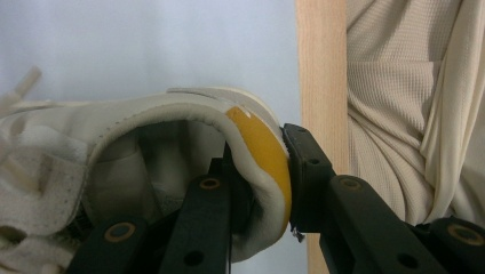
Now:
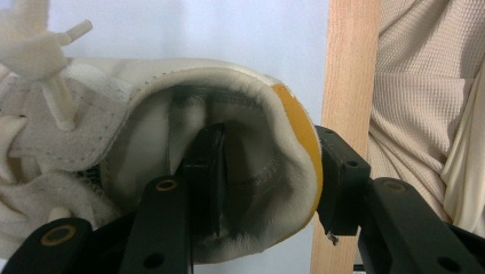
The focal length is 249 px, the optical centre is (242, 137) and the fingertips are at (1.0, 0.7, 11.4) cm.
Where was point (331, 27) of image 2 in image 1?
[301, 27]
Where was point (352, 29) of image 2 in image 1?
[321, 26]
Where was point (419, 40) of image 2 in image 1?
[388, 28]
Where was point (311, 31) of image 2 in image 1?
[282, 34]
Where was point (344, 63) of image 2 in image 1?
[317, 59]
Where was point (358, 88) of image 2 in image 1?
[333, 80]
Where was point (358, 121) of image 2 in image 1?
[336, 110]
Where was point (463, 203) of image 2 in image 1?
[441, 174]
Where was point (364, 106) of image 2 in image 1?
[340, 96]
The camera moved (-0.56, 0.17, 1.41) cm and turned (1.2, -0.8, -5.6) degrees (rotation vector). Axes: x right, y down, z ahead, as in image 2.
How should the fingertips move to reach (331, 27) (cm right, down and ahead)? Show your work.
In image 1: (301, 27)
Lens distortion: small
Without the rotation = (301, 27) rotated by (-1.2, 0.8, 5.6) degrees = (314, 39)
Disparity in x = 314 - 331 = -17 px
Pixels from centre = 314 - 242 = 72 px
Depth = (focal length * move right - pixels from centre * move ahead) / disparity = (249 * (-0.56) - 72 * 1.41) / (-17) = (-139.44 - 101.52) / (-17) = -240.96 / (-17) = 14.2 cm
Right of the camera = (x - centre x) * depth / focal length = (331 - 242) * 14.2 / 249 = 5.1 cm
Down from the camera = (y - centre y) * depth / focal length = (27 - 137) * 14.2 / 249 = -6.3 cm
Offset = (right, down, depth) - fingertips = (5.1, -6.3, 14.2) - (1.0, 0.7, 11.4) = (4.1, -7.0, 2.8) cm
Would closing now pinch that exact spot? no
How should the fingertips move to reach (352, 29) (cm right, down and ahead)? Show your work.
In image 1: (321, 26)
Lens distortion: small
Without the rotation = (321, 26) rotated by (-1.2, 0.8, 5.6) degrees = (334, 40)
Disparity in x = 334 - 352 = -18 px
Pixels from centre = 334 - 242 = 92 px
Depth = (focal length * move right - pixels from centre * move ahead) / disparity = (249 * (-0.56) - 92 * 1.41) / (-18) = (-139.44 - 129.72) / (-18) = -269.16 / (-18) = 15.0 cm
Right of the camera = (x - centre x) * depth / focal length = (352 - 242) * 15.0 / 249 = 6.6 cm
Down from the camera = (y - centre y) * depth / focal length = (29 - 137) * 15.0 / 249 = -6.5 cm
Offset = (right, down, depth) - fingertips = (6.6, -6.5, 15.0) - (1.0, 0.7, 11.4) = (5.6, -7.2, 3.6) cm
Would closing now pinch that exact spot? no
